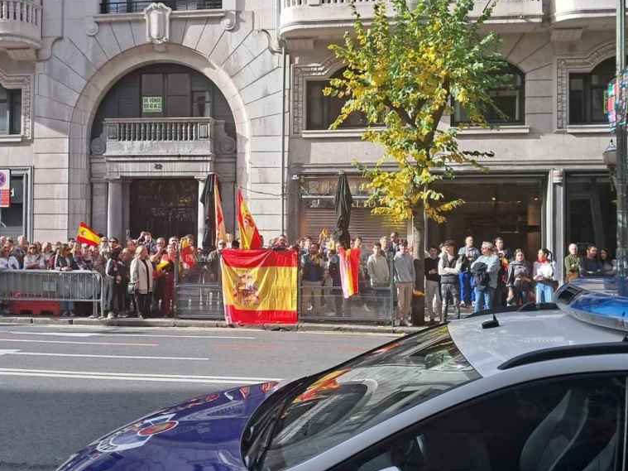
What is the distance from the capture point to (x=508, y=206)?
70.0ft

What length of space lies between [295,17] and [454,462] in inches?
777

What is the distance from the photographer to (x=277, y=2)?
877 inches

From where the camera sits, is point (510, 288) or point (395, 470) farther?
point (510, 288)

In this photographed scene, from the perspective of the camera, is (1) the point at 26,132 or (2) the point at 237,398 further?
(1) the point at 26,132

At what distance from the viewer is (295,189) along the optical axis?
2207 cm

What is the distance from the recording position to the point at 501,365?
240cm

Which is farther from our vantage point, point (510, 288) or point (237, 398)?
point (510, 288)

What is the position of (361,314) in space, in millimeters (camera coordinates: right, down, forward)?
(983, 1641, 15598)

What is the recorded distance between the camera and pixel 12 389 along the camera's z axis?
8.04m

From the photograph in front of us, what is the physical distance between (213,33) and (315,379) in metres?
20.6

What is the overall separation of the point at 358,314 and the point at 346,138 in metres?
7.56

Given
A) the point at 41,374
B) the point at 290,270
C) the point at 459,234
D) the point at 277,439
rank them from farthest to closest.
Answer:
the point at 459,234
the point at 290,270
the point at 41,374
the point at 277,439

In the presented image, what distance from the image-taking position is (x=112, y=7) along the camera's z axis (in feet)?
76.7

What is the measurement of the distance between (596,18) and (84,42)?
49.1ft

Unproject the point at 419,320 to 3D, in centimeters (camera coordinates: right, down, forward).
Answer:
(224, 182, 1597)

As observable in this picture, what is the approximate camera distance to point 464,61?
15118 mm

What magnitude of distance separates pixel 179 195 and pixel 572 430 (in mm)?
21316

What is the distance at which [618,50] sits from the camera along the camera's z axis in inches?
588

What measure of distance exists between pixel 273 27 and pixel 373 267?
9.91 meters

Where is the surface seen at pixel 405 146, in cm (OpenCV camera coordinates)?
(192, -187, 1580)

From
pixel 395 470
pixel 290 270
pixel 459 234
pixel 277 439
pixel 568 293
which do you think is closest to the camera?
pixel 395 470

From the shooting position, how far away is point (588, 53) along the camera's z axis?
20.9m
